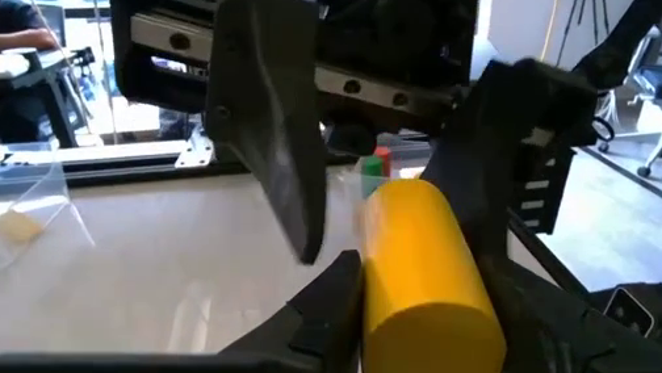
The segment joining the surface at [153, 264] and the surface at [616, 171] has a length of 106.5 inches.
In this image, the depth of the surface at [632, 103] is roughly 109.3 inches.
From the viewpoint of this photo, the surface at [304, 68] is 5.1 inches away.
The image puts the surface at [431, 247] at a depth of 3.7 inches.
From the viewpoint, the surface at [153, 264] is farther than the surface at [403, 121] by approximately 12.3 inches.
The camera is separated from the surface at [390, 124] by 7.3 inches.
